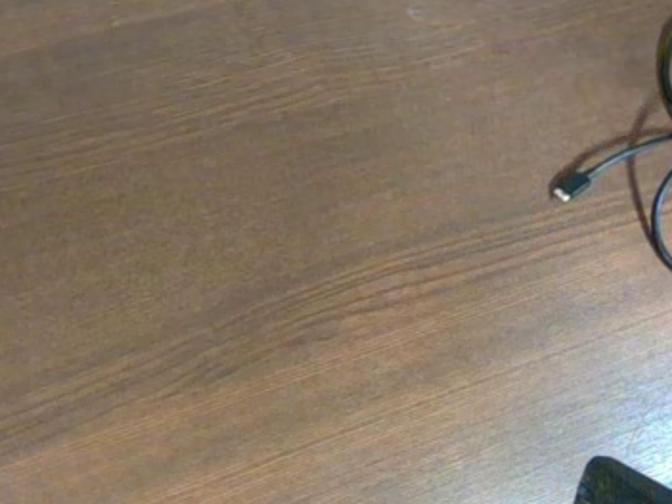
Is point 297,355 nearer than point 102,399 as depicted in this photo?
No

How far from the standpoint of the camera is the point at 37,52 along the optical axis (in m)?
0.448

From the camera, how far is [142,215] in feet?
1.417

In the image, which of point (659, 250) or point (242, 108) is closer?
point (242, 108)

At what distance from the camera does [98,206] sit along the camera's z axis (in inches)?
16.82

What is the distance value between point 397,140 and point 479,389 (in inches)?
7.71

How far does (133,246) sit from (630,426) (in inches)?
15.00

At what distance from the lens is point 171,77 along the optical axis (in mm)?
464

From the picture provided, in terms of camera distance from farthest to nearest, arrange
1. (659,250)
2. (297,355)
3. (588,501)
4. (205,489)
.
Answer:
(659,250), (297,355), (205,489), (588,501)

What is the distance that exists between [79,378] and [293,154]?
0.220m

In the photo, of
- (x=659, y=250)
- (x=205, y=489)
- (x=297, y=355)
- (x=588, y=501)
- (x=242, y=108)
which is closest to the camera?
(x=588, y=501)

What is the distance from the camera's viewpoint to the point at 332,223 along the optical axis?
0.459 m

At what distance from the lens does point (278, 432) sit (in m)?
0.412

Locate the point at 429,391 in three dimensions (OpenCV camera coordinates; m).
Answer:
(0.065, 0.098, 0.441)

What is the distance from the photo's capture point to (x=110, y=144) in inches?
17.35

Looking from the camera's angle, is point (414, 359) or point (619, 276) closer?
point (414, 359)

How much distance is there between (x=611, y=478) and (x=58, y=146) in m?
0.431

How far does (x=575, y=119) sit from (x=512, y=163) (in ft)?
0.238

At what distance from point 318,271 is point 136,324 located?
0.132 metres

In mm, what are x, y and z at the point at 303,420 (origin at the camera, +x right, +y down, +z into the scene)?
(-23, 114, 417)

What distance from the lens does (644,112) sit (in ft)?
1.777

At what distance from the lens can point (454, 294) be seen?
46.4 centimetres

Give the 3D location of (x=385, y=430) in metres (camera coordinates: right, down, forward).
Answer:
(0.033, 0.122, 0.427)
